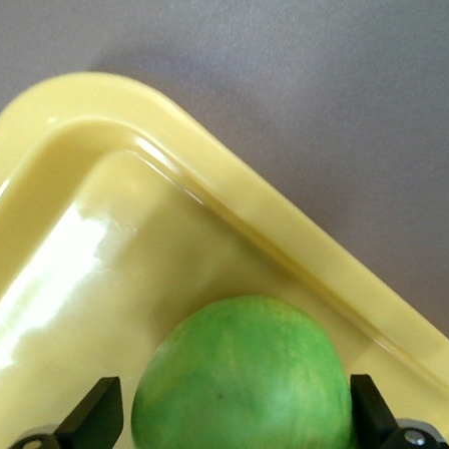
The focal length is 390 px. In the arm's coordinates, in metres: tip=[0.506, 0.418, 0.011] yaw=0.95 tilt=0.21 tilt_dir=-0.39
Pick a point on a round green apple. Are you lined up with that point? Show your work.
Round green apple: at (243, 398)
Where the gripper would land: (236, 365)
Error right in the picture ≈ 0.003 m
Error up in the picture ≈ 0.032 m, after correcting for the viewing angle (in raw pixels, the point is below the landing spot)
Picture right, in the arm's axes = (cos(yaw), sin(yaw)) = (cos(0.95), sin(0.95)) = (0.582, 0.813)
Picture up, in the arm's axes = (-sin(yaw), cos(yaw)) = (-0.813, 0.582)
Move = error right · picture right + error up · picture up = 0.003 · (0.582, 0.813) + 0.032 · (-0.813, 0.582) = (-0.024, 0.021) m
Target = tip + move = (0.506, 0.418) + (-0.024, 0.021) = (0.482, 0.439) m
Distance to move = √((-0.024)² + 0.021²) = 0.032 m
Lined up (within 0.02 m)? 0.032 ≥ 0.02, so no
